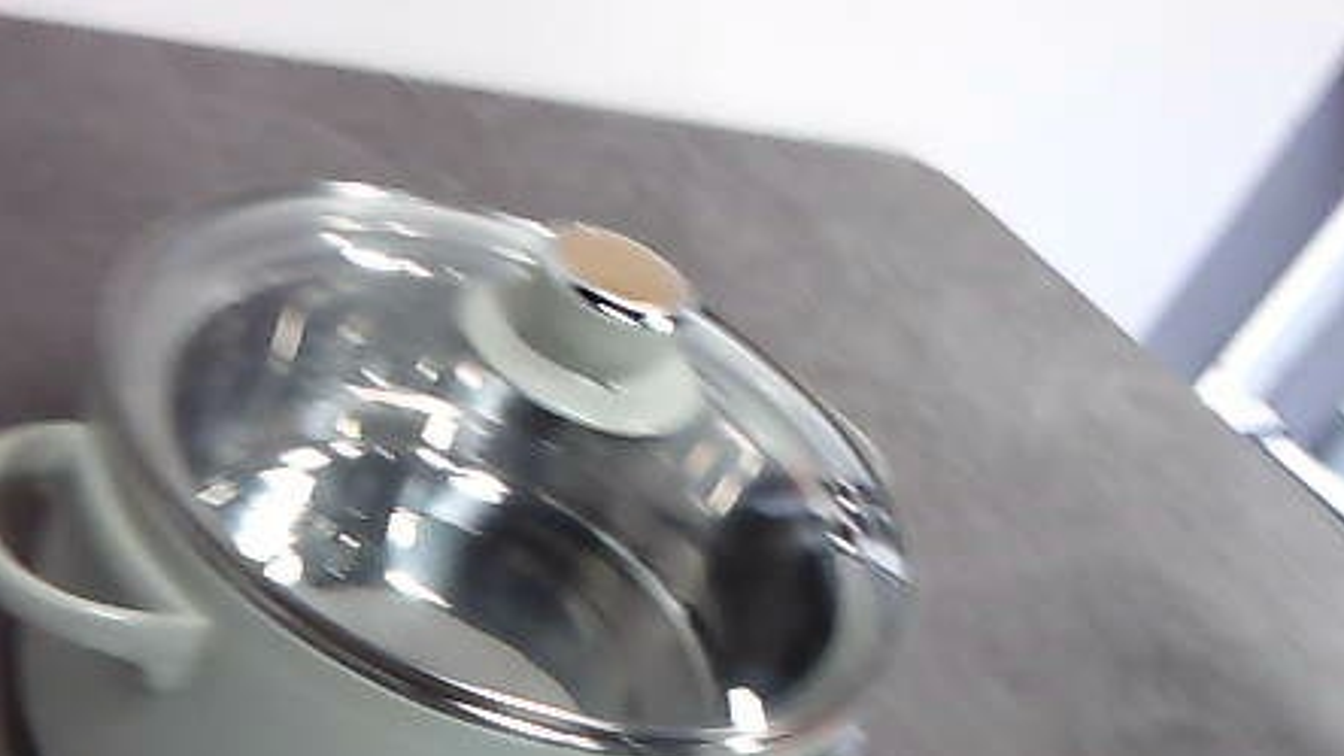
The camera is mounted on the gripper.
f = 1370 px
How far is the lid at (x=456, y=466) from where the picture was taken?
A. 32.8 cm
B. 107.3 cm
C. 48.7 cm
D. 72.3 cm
C. 48.7 cm
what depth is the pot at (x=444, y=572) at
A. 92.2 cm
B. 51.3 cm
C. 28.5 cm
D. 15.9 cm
B. 51.3 cm
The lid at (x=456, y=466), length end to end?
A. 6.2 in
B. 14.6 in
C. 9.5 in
C. 9.5 in
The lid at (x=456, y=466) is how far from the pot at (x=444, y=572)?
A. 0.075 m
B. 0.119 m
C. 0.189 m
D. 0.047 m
D. 0.047 m
